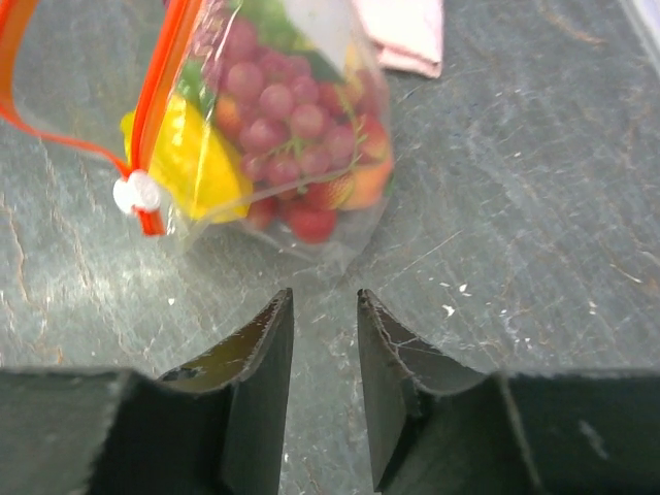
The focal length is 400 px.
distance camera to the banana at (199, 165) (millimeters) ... 230
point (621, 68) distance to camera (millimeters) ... 466
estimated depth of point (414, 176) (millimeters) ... 382
